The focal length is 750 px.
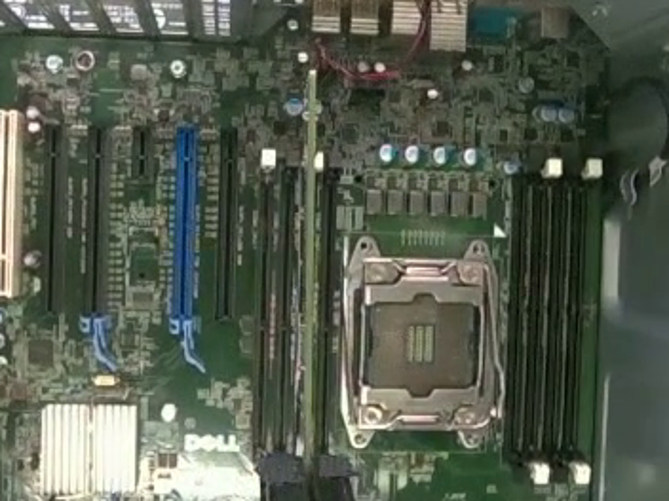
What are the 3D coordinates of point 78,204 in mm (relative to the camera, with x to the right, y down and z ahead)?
(-122, -22, 349)

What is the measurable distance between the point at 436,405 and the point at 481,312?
2.00 inches

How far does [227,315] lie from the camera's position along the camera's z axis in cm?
35.3

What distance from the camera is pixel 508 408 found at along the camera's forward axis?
37.9 centimetres

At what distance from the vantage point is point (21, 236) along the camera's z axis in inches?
13.58

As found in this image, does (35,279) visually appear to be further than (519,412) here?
No

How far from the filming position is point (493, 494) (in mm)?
382

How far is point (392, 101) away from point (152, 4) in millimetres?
127

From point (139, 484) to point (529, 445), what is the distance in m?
0.19

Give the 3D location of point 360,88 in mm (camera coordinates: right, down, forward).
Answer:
(12, -79, 365)

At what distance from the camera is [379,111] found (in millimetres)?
368

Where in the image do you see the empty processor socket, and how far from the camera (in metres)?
(422, 338), 0.372 metres

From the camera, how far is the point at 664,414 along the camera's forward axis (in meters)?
0.34

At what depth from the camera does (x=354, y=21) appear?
35.0 cm

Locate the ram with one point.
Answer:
[312, 257]

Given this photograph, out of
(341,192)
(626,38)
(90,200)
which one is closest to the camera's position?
(626,38)

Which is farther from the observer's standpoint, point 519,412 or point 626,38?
point 519,412

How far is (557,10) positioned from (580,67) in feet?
0.13

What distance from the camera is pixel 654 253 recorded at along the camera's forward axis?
1.144ft
